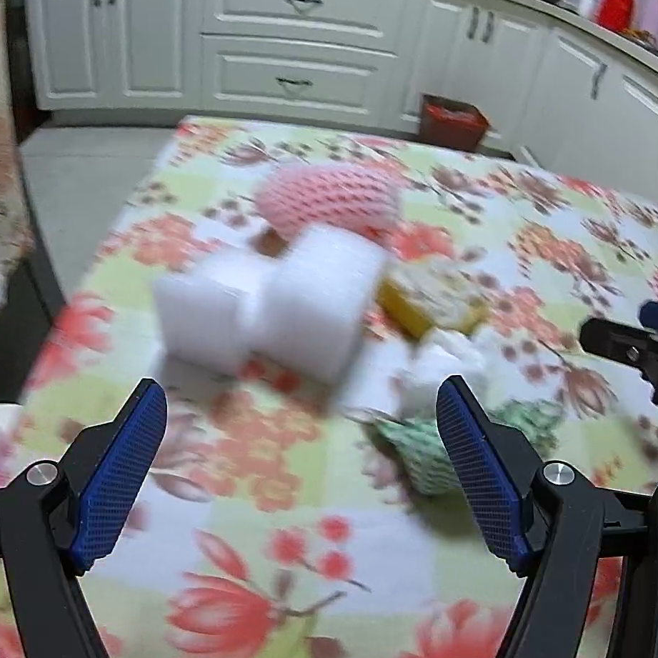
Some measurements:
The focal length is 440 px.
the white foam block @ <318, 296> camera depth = 9 inches
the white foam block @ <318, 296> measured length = 3 inches
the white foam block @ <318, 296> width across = 2 inches
